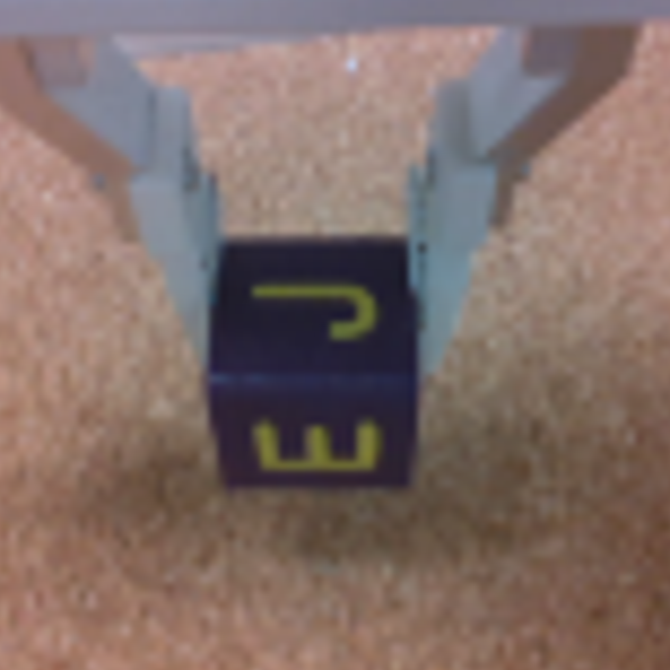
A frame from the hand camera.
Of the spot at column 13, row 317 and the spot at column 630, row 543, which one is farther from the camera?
the spot at column 13, row 317
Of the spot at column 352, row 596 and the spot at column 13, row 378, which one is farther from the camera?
the spot at column 13, row 378
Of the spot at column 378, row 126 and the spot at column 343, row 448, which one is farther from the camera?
the spot at column 378, row 126
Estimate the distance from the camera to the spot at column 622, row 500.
204 mm
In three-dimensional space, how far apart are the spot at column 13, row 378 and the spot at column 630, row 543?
157 mm
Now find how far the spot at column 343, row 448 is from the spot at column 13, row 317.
127 mm
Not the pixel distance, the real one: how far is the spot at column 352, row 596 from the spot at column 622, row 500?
64 mm
